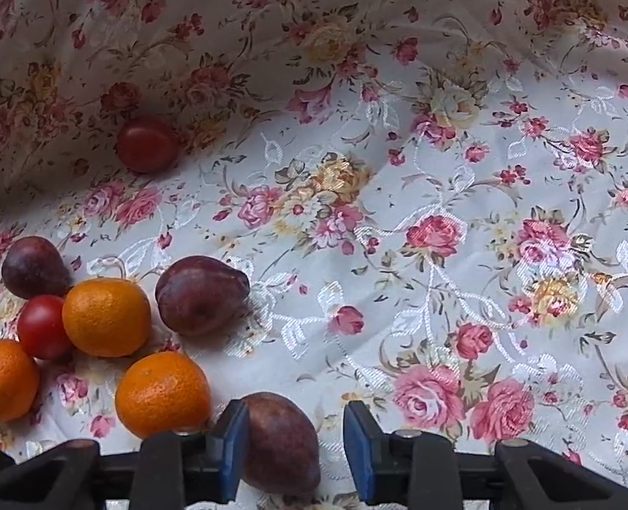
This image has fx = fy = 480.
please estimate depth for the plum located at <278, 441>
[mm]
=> approximately 162 millimetres
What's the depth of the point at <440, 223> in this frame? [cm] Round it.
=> approximately 24 centimetres
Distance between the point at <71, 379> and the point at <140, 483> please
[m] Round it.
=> approximately 0.18 metres
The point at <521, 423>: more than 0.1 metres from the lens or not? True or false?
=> true
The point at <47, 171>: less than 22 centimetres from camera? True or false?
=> false
